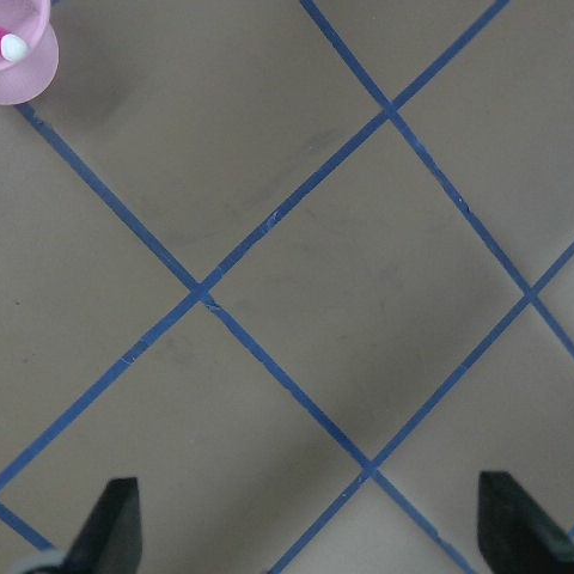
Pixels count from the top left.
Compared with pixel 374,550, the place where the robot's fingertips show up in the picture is higher.
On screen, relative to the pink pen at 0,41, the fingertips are lower.
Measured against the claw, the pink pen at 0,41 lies left.
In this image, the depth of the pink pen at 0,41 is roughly 12.9 inches.
